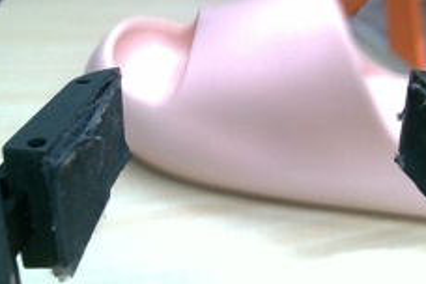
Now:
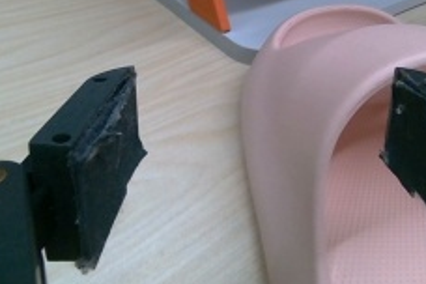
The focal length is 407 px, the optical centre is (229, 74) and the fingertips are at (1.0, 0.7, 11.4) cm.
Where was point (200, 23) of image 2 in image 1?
[400, 61]
